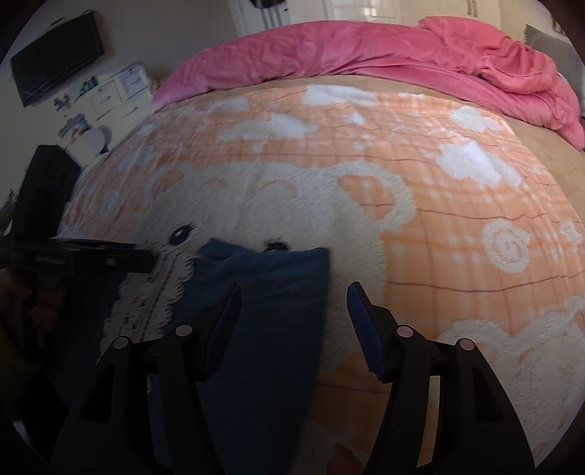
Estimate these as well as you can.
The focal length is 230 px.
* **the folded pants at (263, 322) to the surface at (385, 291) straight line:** 3.5 inches.
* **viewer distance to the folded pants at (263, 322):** 5.2 inches.
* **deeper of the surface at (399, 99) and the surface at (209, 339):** The surface at (399, 99).
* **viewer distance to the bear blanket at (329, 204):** 8.5 inches.
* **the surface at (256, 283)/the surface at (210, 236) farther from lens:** The surface at (210, 236).
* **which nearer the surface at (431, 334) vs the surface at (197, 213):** The surface at (431, 334).
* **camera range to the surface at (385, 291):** 5.9 inches.
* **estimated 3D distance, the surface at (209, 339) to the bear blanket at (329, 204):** 6.8 inches.
